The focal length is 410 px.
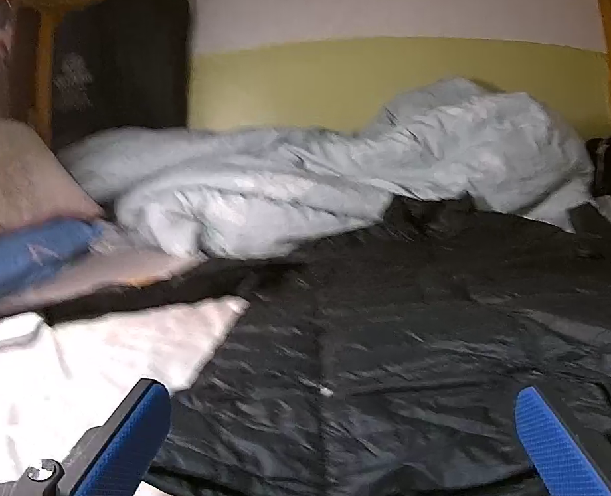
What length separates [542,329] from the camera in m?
0.302

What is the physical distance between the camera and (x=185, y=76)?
1.158 m

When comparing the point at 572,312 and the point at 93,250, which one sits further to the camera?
the point at 93,250

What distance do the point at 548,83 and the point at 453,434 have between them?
1317 millimetres

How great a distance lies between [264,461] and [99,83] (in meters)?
1.287

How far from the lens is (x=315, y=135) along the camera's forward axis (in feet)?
3.249

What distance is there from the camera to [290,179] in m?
0.814

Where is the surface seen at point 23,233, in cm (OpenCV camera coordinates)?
(-61.2, -3.8, 73.0)

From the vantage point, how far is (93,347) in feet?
1.296

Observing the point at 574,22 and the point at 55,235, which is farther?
the point at 574,22

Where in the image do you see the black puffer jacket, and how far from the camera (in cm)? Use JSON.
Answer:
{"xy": [441, 352], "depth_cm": 30.2}

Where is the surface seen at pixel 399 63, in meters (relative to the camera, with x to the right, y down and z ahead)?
(0.274, -0.563, 1.127)

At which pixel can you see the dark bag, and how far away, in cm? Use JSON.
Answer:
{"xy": [119, 60], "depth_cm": 109.5}

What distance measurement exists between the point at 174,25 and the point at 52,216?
2.233 ft

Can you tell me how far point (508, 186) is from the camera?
29.70 inches

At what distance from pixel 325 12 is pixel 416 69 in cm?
33.2

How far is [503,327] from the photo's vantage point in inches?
12.66

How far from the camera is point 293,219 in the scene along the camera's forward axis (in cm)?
79.2

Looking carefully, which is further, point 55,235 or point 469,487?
point 55,235
